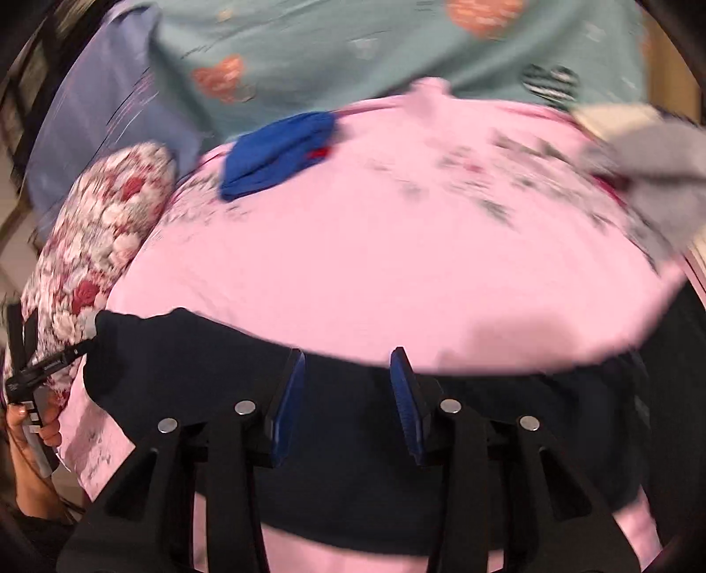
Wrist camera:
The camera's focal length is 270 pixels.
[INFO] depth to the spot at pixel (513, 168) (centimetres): 30.3
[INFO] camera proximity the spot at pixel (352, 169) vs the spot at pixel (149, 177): spot at pixel (352, 169)
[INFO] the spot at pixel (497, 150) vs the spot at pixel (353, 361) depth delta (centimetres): 11.3
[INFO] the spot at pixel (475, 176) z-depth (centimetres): 31.2
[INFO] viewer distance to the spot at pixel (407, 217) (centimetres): 30.3
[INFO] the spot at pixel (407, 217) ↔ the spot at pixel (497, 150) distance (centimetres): 20.1
